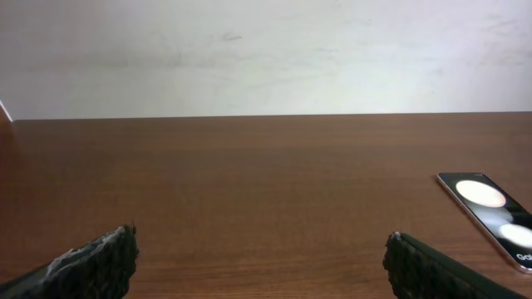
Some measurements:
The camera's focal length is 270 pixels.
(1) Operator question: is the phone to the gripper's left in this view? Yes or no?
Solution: no
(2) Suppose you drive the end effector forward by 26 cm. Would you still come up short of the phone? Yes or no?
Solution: no
